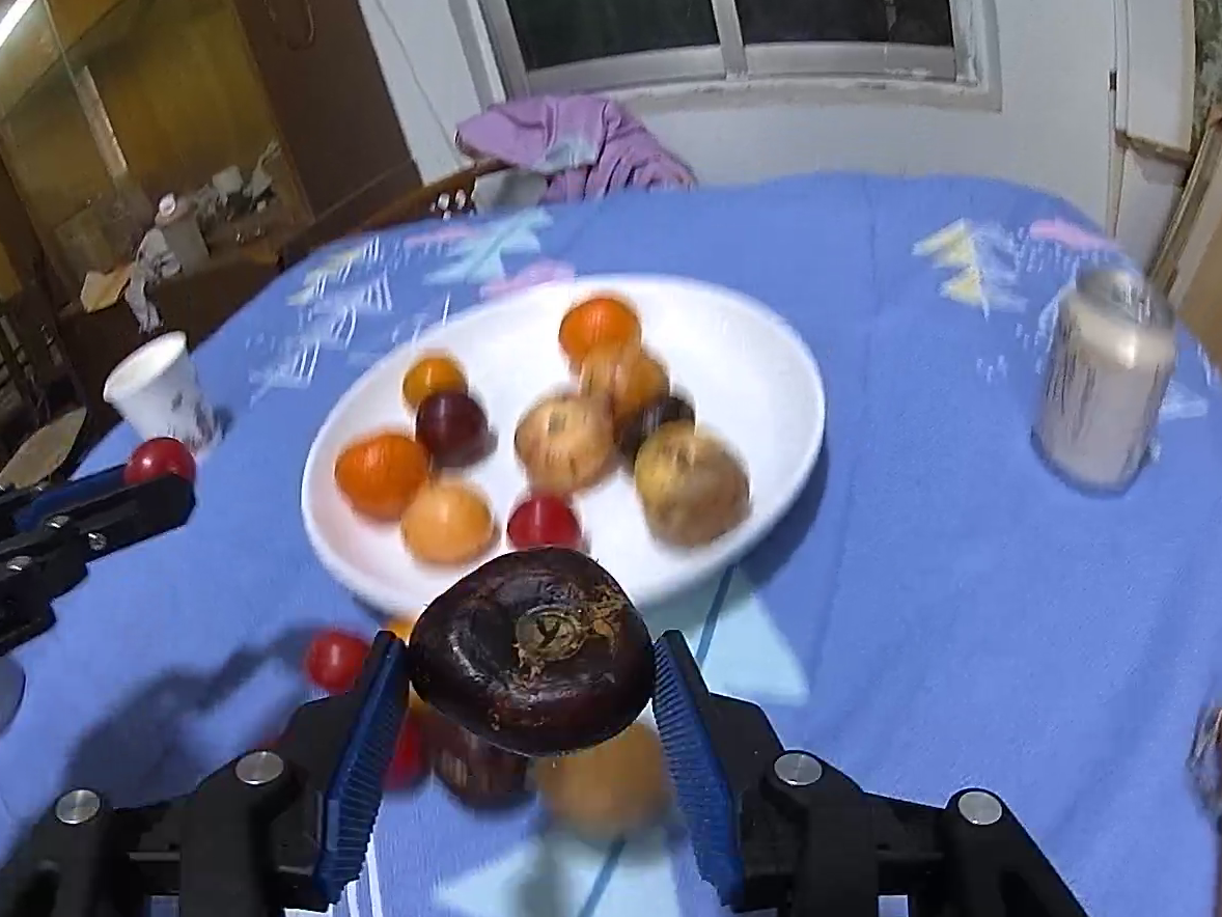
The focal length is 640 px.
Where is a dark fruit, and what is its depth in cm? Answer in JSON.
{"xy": [534, 668], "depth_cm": 11.2}
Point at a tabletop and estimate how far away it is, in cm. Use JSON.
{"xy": [996, 609], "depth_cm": 19.7}
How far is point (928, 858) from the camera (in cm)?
6.0
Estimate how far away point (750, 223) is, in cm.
47.8
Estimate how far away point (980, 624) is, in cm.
19.5
